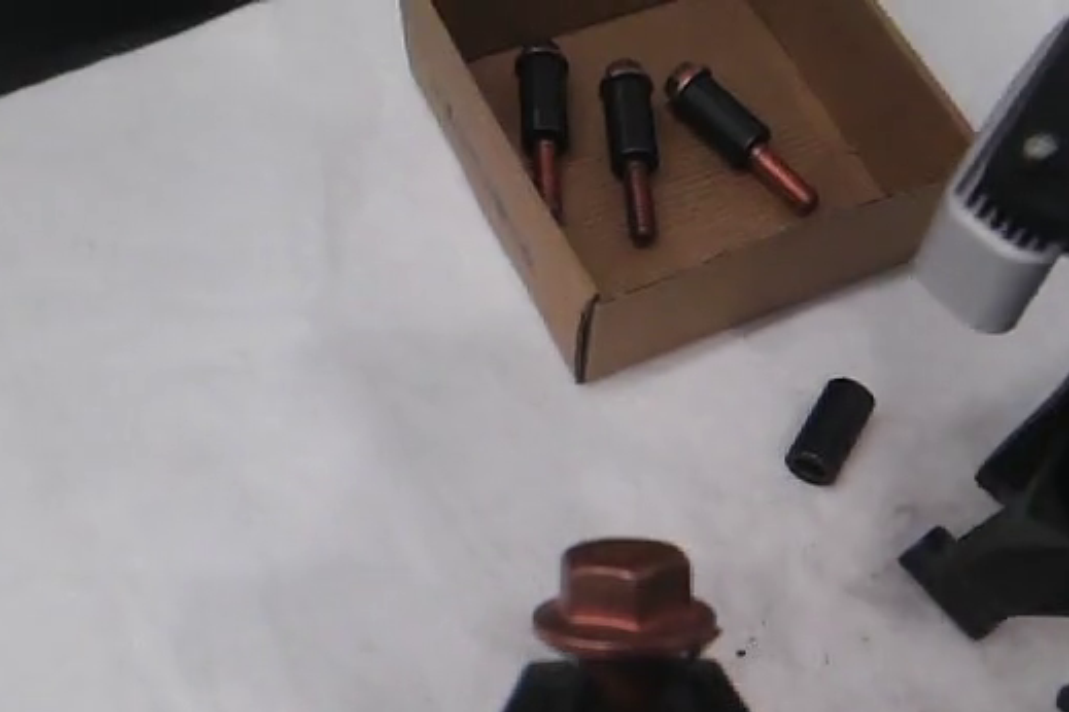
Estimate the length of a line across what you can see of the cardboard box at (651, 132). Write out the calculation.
Real size ~ 15.5 cm
Opposite edges: (479, 198), (901, 38)
Size in pixels = sqrt((901 - 479)**2 + (198 - 38)**2) = 451 px
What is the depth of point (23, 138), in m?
0.363
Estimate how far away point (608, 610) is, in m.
0.109
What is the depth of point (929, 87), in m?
0.344
